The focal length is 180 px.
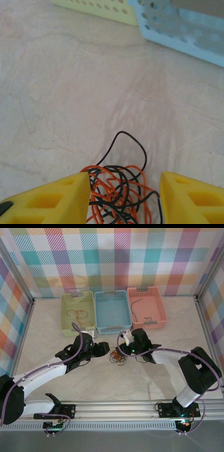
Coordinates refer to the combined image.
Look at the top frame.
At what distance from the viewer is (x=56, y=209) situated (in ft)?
0.20

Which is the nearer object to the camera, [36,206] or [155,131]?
[36,206]

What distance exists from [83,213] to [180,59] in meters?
0.18

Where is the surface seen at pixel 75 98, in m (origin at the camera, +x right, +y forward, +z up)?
(-0.043, 0.223, 0.017)

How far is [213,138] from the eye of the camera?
152 mm

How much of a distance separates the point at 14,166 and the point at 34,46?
189mm

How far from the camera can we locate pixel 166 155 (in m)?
0.16

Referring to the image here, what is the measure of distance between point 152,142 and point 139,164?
0.074 ft

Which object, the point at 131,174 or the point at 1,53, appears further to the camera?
the point at 1,53

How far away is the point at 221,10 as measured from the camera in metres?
0.11

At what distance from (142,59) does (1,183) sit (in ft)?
0.69

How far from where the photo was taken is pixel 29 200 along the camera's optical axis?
0.07 meters

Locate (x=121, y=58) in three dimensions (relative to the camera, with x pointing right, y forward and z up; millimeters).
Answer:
(11, 225, 66)

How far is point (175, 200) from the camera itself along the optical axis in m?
0.07

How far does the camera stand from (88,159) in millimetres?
185

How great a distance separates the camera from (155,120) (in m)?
0.18

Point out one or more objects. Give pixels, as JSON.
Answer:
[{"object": "cables", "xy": [119, 187]}]

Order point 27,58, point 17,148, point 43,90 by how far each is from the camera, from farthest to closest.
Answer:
point 27,58 > point 43,90 > point 17,148
